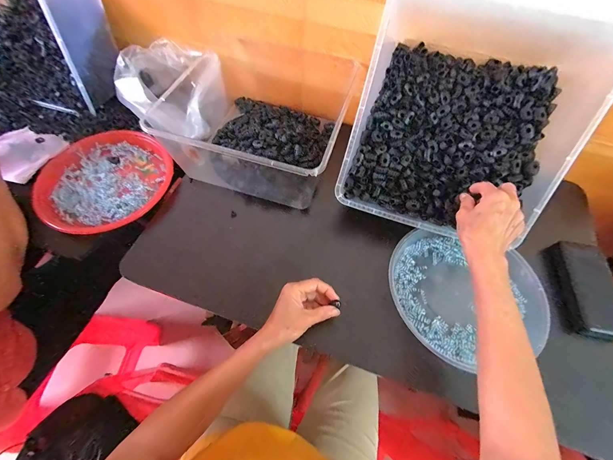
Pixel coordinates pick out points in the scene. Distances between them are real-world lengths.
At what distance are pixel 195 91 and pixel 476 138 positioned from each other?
510 mm

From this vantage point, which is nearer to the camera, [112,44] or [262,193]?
[262,193]

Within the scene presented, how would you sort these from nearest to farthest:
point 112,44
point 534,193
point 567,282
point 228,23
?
point 534,193
point 567,282
point 228,23
point 112,44

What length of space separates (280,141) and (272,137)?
21 mm

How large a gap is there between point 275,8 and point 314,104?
0.618 ft

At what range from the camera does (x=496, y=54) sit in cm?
45.0

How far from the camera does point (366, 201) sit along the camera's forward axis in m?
0.46

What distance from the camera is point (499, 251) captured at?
1.115 ft

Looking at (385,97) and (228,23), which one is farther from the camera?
(228,23)

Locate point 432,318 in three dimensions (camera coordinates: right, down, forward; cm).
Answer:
(19.9, 13.9, 42.2)

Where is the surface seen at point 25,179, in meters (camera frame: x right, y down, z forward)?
(-0.558, -0.101, 0.531)

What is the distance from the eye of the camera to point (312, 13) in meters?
0.48

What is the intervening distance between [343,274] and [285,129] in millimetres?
335

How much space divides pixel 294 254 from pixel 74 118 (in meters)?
0.57

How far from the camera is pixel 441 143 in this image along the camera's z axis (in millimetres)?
440

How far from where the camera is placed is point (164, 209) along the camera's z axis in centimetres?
52.8

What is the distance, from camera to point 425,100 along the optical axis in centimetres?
45.9

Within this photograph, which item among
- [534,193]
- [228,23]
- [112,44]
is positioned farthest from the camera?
[112,44]

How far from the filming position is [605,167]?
22.25 inches

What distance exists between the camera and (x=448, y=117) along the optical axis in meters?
0.45

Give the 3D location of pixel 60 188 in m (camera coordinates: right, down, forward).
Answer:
(-0.472, -0.080, 0.514)

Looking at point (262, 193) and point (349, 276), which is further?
point (349, 276)

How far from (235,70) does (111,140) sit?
0.32 meters
